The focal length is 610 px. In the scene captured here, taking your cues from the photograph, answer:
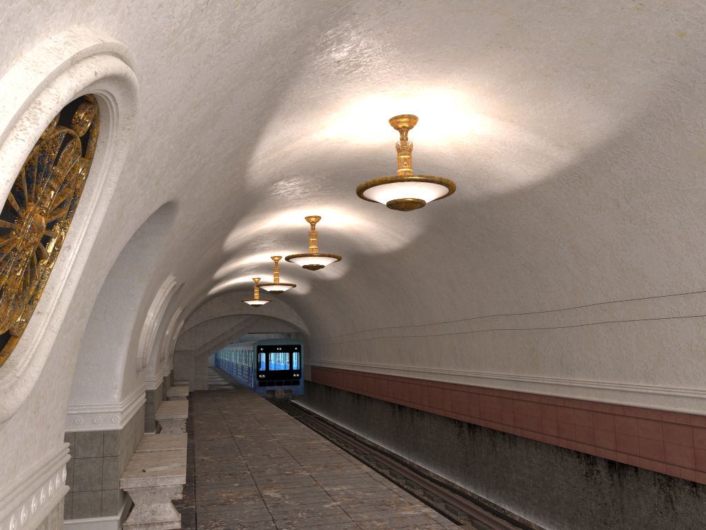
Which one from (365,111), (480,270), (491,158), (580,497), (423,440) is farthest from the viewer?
(423,440)

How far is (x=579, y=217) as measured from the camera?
687cm

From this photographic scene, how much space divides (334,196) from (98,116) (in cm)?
745

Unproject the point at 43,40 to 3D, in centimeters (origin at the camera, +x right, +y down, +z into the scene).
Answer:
(-74, -54, 146)

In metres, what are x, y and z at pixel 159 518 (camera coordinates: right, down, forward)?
(-1.87, 2.44, 5.90)

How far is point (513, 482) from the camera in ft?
32.2

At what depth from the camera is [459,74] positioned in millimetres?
5262

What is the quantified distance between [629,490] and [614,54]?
5161mm

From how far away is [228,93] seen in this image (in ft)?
11.9

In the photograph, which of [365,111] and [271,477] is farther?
[271,477]

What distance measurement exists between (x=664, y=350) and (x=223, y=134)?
16.9 ft

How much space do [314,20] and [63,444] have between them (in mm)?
2707

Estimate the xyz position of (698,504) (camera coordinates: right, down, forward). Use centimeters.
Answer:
(353, 245, 626)

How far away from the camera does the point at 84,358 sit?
19.0 ft

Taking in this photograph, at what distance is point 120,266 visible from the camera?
220 inches

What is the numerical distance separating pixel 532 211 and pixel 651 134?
89.7 inches

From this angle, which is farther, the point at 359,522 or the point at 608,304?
the point at 608,304

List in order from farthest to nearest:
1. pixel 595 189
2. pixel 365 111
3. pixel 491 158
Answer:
pixel 491 158 > pixel 595 189 > pixel 365 111

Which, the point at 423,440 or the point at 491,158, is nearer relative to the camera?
the point at 491,158

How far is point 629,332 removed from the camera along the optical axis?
702cm

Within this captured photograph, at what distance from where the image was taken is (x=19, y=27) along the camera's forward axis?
4.33 feet

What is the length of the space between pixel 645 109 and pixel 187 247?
506cm

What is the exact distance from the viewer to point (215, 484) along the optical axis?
307 inches
